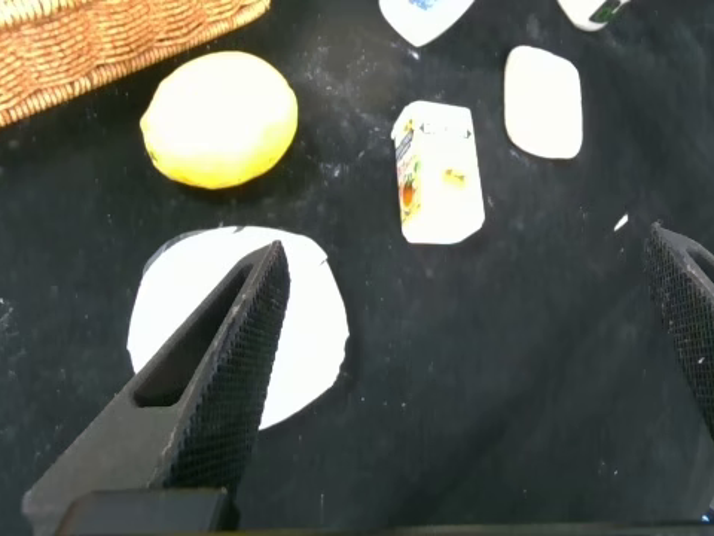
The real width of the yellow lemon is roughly 3 in.
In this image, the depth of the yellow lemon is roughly 9 in.
